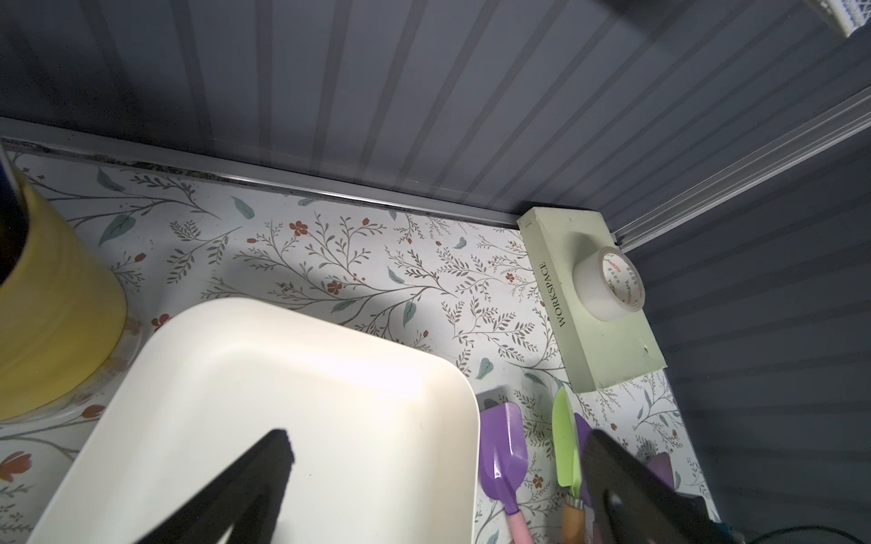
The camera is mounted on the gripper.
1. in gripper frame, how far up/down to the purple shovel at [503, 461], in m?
Down: 0.244 m.
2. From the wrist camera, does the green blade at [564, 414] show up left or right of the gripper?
Right.
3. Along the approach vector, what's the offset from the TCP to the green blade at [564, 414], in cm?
19.3 cm.
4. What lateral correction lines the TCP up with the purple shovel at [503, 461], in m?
Right: 0.077 m.
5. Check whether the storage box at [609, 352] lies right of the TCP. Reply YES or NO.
YES.
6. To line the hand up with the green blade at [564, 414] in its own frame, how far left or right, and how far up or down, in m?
Right: 0.156 m, then down: 0.224 m.
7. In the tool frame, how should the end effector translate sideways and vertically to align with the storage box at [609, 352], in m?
Right: 0.255 m, then down: 0.212 m.
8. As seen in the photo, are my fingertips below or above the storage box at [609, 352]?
Below.
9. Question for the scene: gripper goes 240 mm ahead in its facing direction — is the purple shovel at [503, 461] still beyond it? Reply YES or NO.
NO.
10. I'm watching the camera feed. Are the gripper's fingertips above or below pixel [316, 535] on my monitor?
Above.
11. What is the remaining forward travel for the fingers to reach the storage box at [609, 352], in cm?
28.4 cm.
